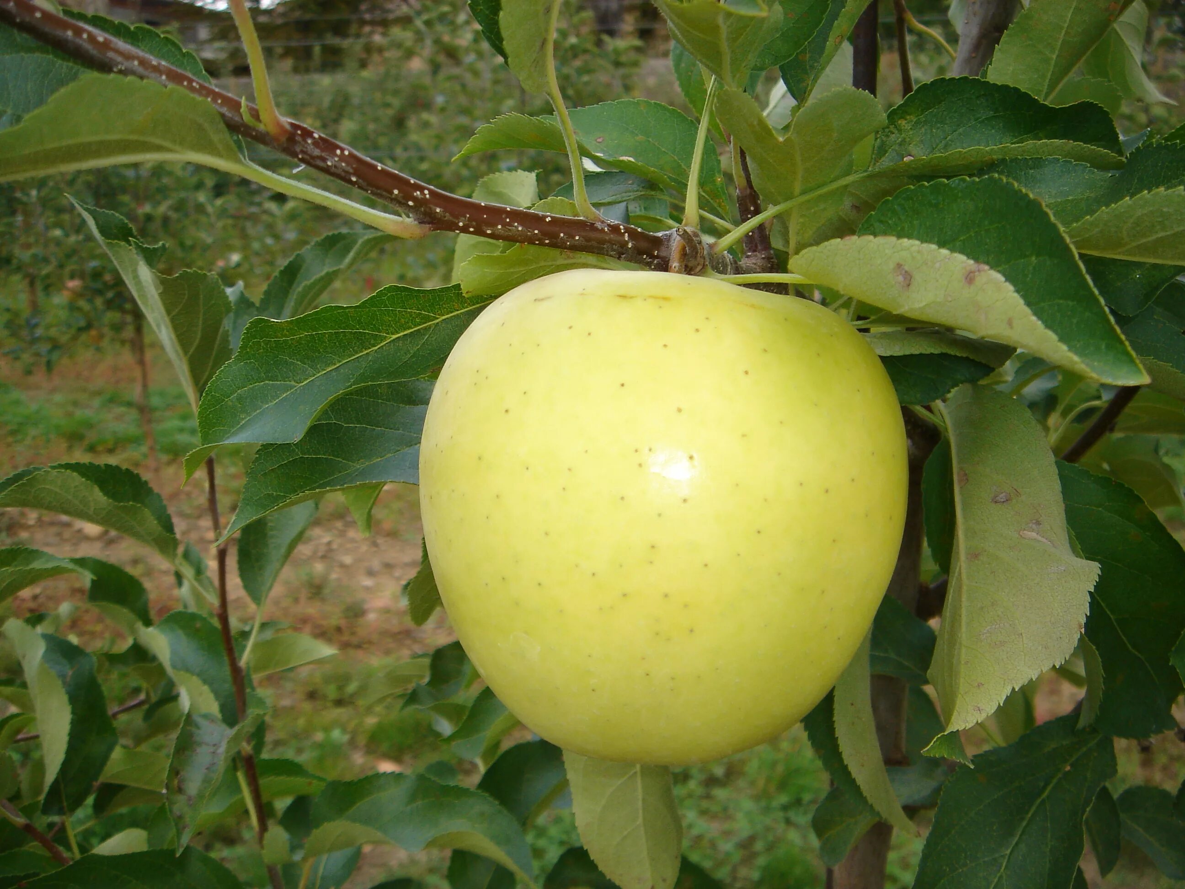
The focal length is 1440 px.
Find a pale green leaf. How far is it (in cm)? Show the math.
Pixel: (1005, 559)
Opposite edges: (984, 719), (1007, 398)
Apparent span = √((1007 − 984)² + (719 − 398)²) = 322 px
Physical span ≈ 5.8 cm
Distance from the camera = focal length × physical span ÷ apparent span = 1440 × 5.8 ÷ 322 = 25.9 cm
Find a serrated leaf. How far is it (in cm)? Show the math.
Pixel: (978, 273)
Opposite edges: (811, 248), (1145, 376)
Apparent span = √((1145 − 811)² + (376 − 248)²) = 358 px
Physical span ≈ 5.5 cm
Distance from the camera = focal length × physical span ÷ apparent span = 1440 × 5.5 ÷ 358 = 22.1 cm
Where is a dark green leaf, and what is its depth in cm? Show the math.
Pixel: (326, 363)
Opposite edges: (198, 420), (483, 299)
Apparent span = √((483 − 198)² + (420 − 299)²) = 310 px
Physical span ≈ 5.8 cm
Distance from the camera = focal length × physical span ÷ apparent span = 1440 × 5.8 ÷ 310 = 26.9 cm
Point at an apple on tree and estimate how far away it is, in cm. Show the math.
Pixel: (663, 509)
Opposite edges: (623, 274), (698, 761)
Apparent span = √((698 − 623)² + (761 − 274)²) = 493 px
Physical span ≈ 8.3 cm
Distance from the camera = focal length × physical span ÷ apparent span = 1440 × 8.3 ÷ 493 = 24.2 cm
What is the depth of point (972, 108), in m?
0.268
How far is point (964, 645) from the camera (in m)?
0.256
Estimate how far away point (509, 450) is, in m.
0.240
